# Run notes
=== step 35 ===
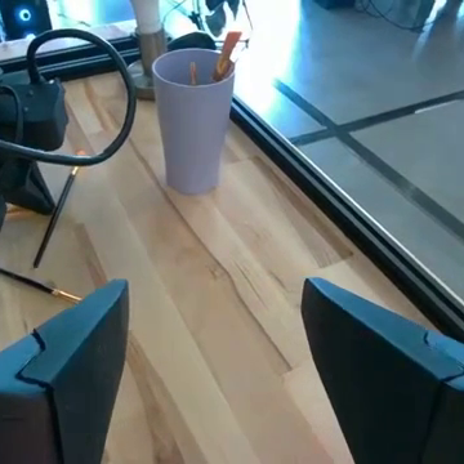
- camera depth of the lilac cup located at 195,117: 14.9 in
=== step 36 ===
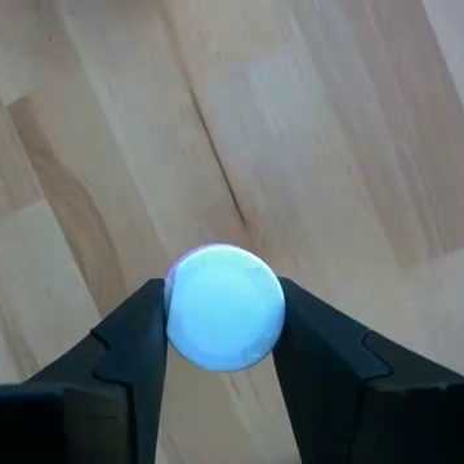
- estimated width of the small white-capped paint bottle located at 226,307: 1.0 in
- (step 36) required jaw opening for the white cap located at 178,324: 1.0 in
